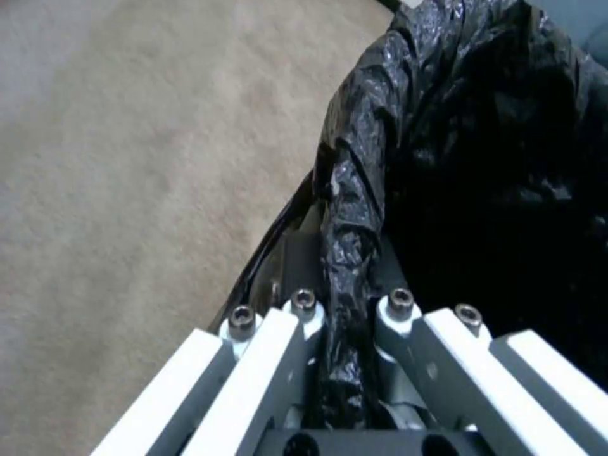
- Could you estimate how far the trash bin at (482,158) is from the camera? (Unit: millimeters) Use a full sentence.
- The trash bin at (482,158) sits 183 mm from the camera.
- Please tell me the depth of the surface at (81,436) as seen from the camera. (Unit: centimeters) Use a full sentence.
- In this image, the depth of the surface at (81,436) is roughly 29.7 cm.
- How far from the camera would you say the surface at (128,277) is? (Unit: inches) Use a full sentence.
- Along the camera's viewing axis, the surface at (128,277) is 15.1 in out.
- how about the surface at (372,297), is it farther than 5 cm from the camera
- Yes
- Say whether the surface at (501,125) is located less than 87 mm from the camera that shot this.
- No
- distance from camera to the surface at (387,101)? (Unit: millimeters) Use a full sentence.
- The range from the camera to the surface at (387,101) is 123 mm.
